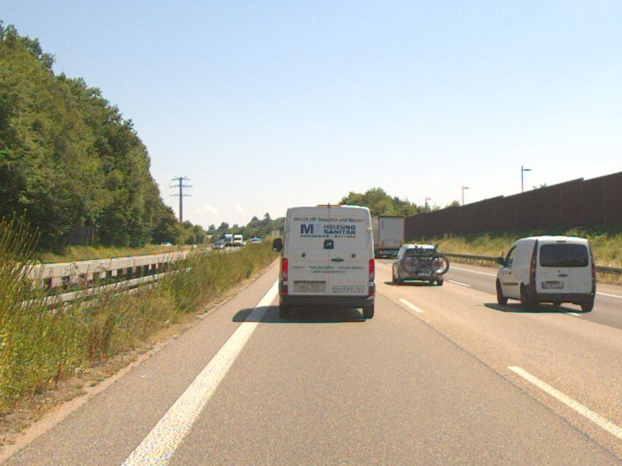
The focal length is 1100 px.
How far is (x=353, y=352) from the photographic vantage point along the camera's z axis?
1580 centimetres

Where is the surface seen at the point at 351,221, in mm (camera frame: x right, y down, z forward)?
(788, -223, 21291)

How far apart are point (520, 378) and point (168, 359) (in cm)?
474

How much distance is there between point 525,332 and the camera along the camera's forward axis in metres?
19.8

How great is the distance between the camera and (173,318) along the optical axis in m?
21.5

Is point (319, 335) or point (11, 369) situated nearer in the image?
point (11, 369)

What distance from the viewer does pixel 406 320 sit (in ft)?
74.6

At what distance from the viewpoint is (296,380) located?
41.4 ft

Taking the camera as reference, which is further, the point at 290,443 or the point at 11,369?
the point at 11,369

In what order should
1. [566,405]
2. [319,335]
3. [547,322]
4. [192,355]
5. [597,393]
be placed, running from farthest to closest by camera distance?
[547,322] > [319,335] > [192,355] > [597,393] > [566,405]

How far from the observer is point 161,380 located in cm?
1256

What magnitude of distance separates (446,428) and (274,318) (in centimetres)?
1380

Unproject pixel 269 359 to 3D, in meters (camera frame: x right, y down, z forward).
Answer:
(-0.56, 1.63, 14.76)

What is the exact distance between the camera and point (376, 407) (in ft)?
34.6

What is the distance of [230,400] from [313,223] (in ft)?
34.6

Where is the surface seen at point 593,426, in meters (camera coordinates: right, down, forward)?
(2.47, 1.61, 9.54)

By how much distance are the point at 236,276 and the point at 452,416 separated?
32288 millimetres

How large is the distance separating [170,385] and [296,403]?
6.42ft

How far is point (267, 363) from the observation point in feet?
47.1

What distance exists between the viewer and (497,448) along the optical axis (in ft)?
27.4

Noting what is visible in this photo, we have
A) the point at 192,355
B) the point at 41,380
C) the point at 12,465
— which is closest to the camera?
the point at 12,465

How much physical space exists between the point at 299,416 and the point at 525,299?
1861 centimetres
